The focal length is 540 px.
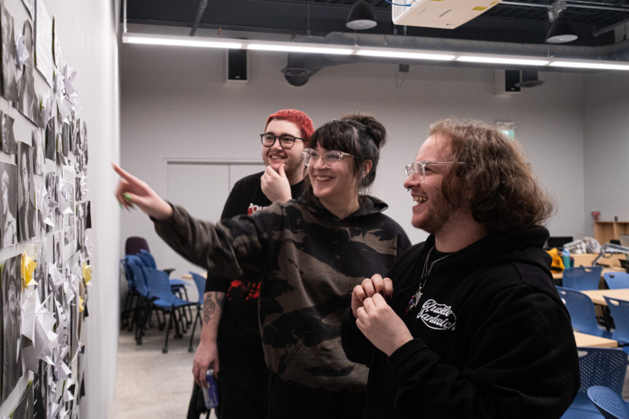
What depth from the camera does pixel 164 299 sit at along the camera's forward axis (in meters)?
6.26

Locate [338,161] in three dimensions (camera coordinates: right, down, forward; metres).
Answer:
(0.07, -0.14, 1.57)

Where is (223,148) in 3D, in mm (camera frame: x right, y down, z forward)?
(-1513, -1016, 8977)

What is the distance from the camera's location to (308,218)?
1.53 meters

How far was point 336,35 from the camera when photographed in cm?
750

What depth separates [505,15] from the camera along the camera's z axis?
8953 millimetres

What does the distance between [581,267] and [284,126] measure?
17.4 feet

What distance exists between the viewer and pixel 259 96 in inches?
361

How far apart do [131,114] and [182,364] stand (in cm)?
468

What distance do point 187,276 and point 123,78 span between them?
3.63 m

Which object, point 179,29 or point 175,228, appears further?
point 179,29

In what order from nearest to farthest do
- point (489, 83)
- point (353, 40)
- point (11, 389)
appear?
1. point (11, 389)
2. point (353, 40)
3. point (489, 83)

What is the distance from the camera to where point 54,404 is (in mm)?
997

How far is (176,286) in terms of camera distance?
7293 mm

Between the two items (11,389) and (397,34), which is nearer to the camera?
(11,389)

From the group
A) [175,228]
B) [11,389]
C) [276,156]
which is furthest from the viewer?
[276,156]

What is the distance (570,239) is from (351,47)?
5945 mm

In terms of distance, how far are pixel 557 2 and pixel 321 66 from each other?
3.44 m

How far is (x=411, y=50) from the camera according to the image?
6703 millimetres

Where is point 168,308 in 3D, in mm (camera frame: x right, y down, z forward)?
(-1829, 1248, 6738)

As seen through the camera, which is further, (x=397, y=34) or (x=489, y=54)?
(x=397, y=34)

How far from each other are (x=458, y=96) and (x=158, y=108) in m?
5.48

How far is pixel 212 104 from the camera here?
896cm
